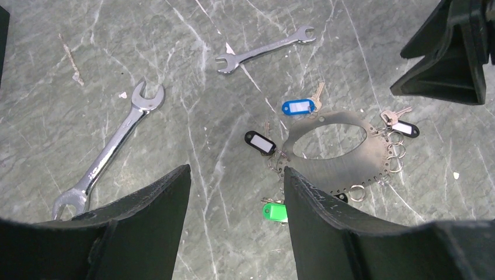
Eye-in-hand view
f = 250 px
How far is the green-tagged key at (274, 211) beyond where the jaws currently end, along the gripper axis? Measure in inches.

The green-tagged key at (274, 211): 2.4 in.

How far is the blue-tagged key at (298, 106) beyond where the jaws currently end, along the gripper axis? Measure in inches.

The blue-tagged key at (298, 106): 7.8 in.

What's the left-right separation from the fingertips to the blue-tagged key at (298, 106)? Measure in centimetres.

8.1 cm right.

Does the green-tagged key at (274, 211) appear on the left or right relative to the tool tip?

Right!

